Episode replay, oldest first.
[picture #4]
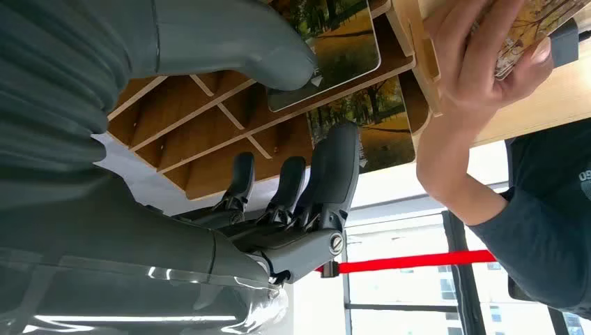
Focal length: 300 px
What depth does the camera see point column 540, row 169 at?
It's roughly 54.6 centimeters from the lens.
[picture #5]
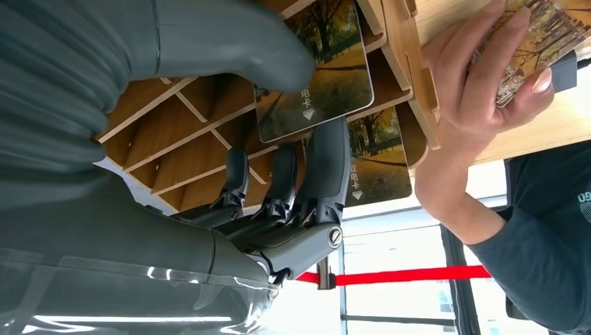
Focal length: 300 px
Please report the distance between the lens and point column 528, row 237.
It's 45.0 centimeters away.
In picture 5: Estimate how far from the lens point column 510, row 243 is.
Looks like 44.8 centimeters.
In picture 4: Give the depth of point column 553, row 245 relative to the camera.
About 44.7 centimeters.
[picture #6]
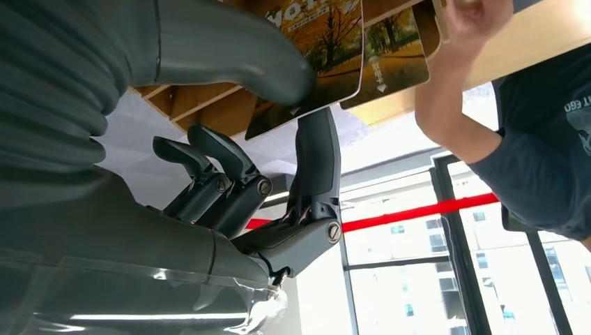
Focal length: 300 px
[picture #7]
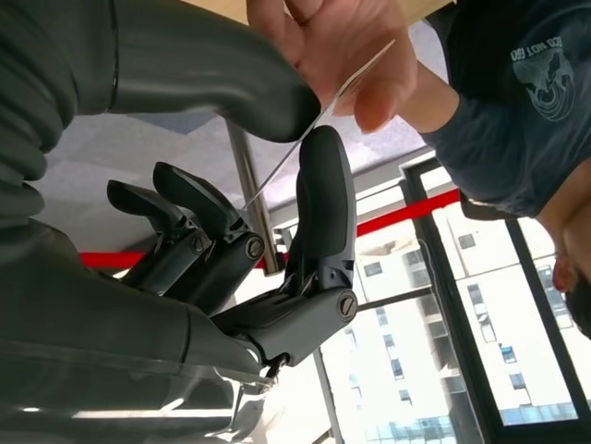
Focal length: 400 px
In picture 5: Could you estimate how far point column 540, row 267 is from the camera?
The depth is 44.6 centimeters.
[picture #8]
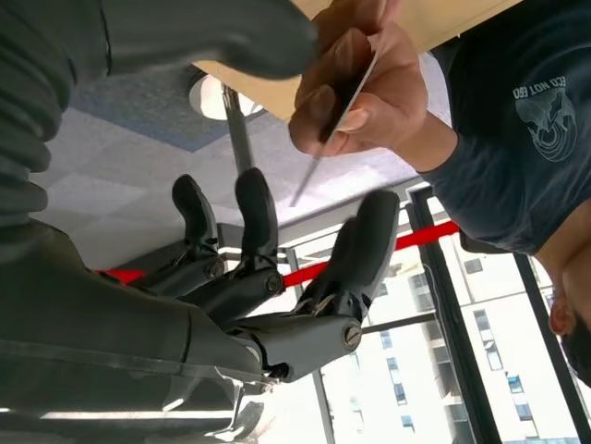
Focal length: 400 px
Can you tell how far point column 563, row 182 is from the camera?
55.6 centimeters from the camera.
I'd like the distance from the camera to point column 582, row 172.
I'd say 55.8 centimeters.
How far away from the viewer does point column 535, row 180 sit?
Depth: 55.1 centimeters.
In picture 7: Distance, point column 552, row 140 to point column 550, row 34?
It's about 15.5 centimeters.
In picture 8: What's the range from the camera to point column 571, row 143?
About 55.4 centimeters from the camera.
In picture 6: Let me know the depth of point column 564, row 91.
The depth is 54.2 centimeters.
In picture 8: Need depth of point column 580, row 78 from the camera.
That's 56.7 centimeters.
